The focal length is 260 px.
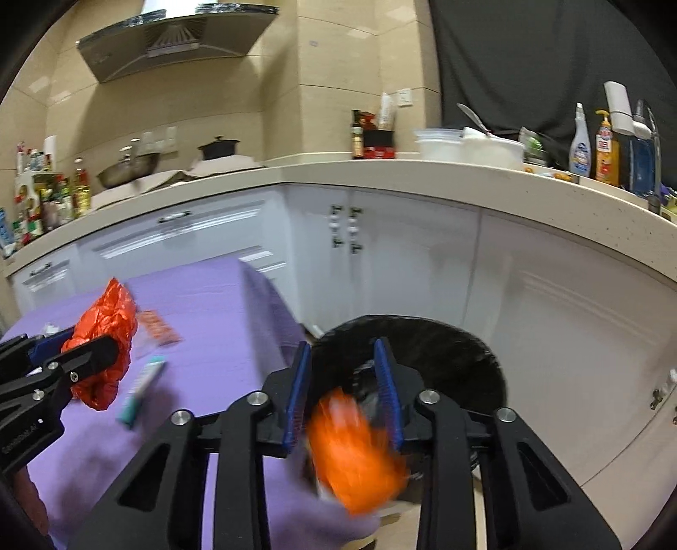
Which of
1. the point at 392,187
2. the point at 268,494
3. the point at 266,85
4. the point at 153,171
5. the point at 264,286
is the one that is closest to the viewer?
the point at 268,494

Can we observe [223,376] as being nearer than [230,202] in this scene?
Yes

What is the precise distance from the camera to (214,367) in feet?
0.741

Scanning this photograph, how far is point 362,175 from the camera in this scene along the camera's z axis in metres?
0.518

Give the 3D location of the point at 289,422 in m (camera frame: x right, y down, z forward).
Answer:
(-0.016, 0.042, 0.070)

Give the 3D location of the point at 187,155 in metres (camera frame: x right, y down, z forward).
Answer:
(-0.815, -0.682, 1.065)

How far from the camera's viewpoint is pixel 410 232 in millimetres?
499

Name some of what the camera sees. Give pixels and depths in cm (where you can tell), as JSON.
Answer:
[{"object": "orange wrapper", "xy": [159, 328], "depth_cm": 23.7}, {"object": "blurred orange packet", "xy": [356, 457]}, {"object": "black-lined trash bin", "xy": [444, 351], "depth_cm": 38.6}, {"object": "teal tube", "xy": [142, 394], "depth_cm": 17.0}]

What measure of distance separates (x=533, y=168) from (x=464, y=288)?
575 millimetres

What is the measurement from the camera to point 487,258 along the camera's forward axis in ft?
1.221

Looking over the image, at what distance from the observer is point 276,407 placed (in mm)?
76

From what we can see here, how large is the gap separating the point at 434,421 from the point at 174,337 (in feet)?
0.953

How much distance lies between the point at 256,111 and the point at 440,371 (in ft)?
4.986

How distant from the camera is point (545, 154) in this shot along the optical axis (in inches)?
22.64

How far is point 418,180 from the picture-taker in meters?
0.403

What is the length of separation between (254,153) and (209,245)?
762 mm

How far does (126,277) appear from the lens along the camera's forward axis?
66.6 centimetres

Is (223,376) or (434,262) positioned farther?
(434,262)
